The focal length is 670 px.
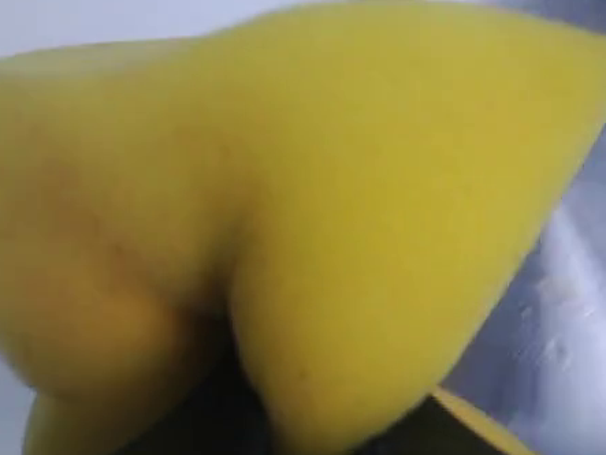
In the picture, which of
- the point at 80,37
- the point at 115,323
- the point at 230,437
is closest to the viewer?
the point at 230,437

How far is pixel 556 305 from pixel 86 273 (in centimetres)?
22.0

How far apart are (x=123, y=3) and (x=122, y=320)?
0.308 metres

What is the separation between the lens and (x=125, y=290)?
0.370ft

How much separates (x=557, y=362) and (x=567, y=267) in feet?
0.138

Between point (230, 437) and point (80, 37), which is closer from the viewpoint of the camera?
point (230, 437)

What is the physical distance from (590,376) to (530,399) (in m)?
0.026

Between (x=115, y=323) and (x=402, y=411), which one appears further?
(x=115, y=323)

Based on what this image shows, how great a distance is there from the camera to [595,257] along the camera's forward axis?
0.289 meters

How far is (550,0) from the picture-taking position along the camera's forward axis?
13.38 inches

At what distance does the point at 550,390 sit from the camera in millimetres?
266

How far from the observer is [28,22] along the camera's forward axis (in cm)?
37.9

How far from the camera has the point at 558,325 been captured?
277mm

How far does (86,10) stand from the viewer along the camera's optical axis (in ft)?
1.242

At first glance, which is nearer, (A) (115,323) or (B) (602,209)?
(A) (115,323)

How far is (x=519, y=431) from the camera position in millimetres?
261

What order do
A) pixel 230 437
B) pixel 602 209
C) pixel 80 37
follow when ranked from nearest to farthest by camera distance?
pixel 230 437, pixel 602 209, pixel 80 37

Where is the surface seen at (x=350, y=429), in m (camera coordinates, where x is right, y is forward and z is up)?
(0.006, 0.088, -0.026)

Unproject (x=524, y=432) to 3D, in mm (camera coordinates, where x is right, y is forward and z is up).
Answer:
(84, 261, -78)

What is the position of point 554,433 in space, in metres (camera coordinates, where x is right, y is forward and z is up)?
(0.095, 0.259, -0.077)

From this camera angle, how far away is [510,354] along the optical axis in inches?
10.78

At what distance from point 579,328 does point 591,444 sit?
4.5 centimetres

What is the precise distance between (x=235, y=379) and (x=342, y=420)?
2.3 cm
